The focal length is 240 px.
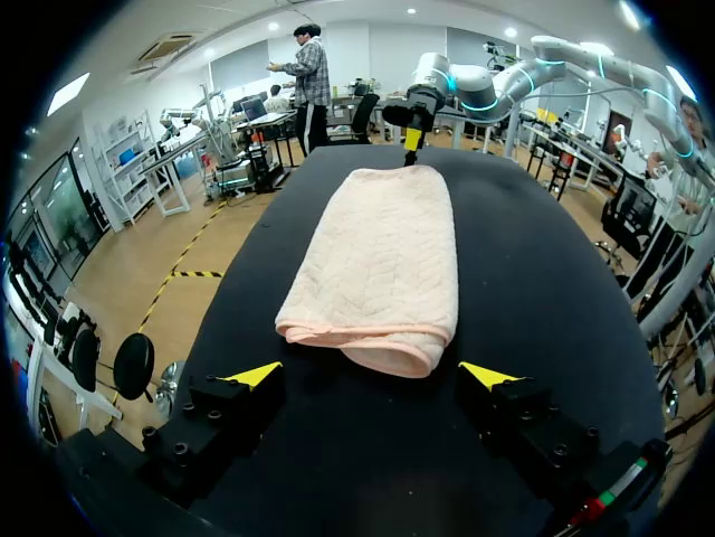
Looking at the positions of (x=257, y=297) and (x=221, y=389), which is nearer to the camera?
(x=221, y=389)

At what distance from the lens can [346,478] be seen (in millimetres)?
138

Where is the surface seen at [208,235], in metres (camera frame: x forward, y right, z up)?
(1.631, -1.321, 0.345)

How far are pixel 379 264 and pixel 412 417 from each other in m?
0.159

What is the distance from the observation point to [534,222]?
368 millimetres

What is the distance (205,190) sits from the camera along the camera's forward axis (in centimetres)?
227.6

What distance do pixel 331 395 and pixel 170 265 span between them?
199.2cm

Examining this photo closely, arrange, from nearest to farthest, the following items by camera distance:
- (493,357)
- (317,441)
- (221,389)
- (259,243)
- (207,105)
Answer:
(221,389) → (317,441) → (493,357) → (259,243) → (207,105)

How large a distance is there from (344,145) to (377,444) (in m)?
0.745

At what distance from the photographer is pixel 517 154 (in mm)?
2636

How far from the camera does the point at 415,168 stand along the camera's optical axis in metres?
0.417

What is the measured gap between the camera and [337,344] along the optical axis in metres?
0.201

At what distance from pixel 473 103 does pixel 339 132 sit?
7.473 ft

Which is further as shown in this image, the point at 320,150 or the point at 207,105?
the point at 207,105

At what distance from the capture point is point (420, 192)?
36.2 cm

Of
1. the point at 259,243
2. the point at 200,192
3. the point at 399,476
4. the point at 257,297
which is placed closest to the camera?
the point at 399,476

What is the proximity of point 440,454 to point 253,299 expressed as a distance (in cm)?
26.0

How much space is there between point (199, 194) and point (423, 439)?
317.4 cm

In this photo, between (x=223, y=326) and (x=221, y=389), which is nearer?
(x=221, y=389)

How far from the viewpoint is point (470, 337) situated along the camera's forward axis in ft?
0.731

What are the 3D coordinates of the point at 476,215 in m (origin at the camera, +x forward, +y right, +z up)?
(0.374, 0.191, 0.108)

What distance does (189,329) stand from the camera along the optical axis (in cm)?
105.4

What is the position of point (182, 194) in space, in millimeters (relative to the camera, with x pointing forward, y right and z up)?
(1857, -1983, 891)
